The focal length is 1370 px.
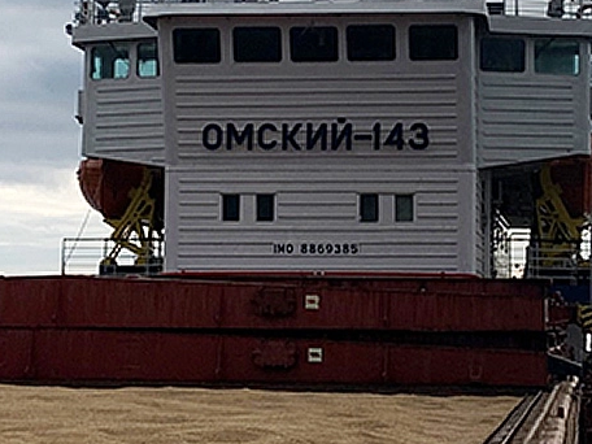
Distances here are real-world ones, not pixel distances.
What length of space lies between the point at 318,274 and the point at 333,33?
3.97 metres

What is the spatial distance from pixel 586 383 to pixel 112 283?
7.96m

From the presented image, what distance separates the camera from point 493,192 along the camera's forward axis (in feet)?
86.9

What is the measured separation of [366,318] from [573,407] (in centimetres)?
272

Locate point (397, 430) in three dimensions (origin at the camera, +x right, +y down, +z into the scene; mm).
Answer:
(864, 1764, 11585)

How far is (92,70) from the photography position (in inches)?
1035

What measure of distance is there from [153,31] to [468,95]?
635cm

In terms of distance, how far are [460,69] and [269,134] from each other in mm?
3298

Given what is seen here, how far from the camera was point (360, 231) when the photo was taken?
874 inches

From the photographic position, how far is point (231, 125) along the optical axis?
22549mm

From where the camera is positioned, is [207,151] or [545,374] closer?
[545,374]

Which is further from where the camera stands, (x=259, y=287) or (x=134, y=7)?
(x=134, y=7)

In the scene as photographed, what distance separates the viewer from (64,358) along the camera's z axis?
51.8 feet

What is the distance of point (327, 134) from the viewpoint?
22256 mm

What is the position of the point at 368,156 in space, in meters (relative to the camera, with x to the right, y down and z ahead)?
(1.17, -1.06, 22.09)

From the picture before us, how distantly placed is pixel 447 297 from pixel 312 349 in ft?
5.52

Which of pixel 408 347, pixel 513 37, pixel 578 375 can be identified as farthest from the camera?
pixel 513 37

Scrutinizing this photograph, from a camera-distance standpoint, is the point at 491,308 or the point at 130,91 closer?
the point at 491,308

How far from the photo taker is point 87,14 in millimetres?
27417

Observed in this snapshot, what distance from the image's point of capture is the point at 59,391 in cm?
1464

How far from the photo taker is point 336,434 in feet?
35.9

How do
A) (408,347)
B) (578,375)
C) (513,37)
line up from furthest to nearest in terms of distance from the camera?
(513,37)
(578,375)
(408,347)

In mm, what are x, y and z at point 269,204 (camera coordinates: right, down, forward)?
(-435, -290, 22517)
